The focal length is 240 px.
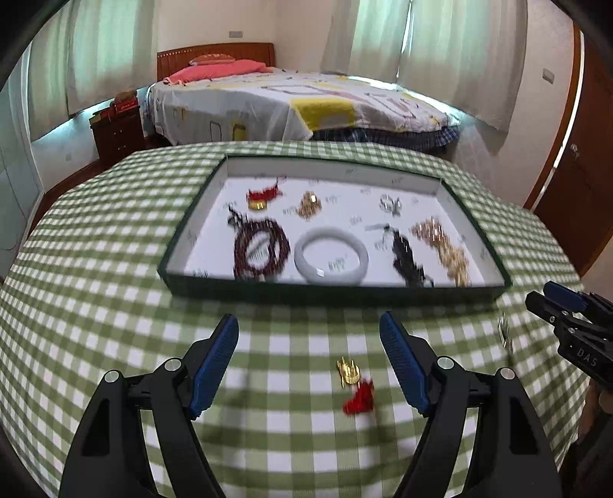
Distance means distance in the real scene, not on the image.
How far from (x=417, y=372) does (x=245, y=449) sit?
11.8 cm

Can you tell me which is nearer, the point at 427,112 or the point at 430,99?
the point at 427,112

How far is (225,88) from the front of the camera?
63.0 centimetres

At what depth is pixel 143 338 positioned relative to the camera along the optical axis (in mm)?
147

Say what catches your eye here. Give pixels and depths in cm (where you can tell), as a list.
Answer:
- pale jade bangle (331, 257)
- dark red bead bracelet (261, 249)
- red knotted tassel (362, 399): 13.1 cm
- green-and-white checked tablecloth (115, 307): 15.9 cm

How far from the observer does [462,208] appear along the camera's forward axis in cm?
27.1

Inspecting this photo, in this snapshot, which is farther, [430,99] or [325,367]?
[430,99]

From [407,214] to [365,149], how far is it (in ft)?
0.87

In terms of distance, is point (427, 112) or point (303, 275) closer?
point (303, 275)

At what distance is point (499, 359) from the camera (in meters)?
0.16

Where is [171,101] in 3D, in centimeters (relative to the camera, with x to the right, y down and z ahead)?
(-82.7, -92.2, 99.0)

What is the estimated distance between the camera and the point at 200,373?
0.231ft

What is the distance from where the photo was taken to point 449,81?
1.03 m

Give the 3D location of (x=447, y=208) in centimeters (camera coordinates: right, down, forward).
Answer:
(20.5, -7.2, 30.4)

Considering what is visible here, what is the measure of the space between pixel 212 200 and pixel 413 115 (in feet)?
3.58

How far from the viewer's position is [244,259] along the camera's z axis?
0.21 meters

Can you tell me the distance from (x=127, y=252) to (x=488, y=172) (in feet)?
6.30

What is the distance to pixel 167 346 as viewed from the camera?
0.483 ft
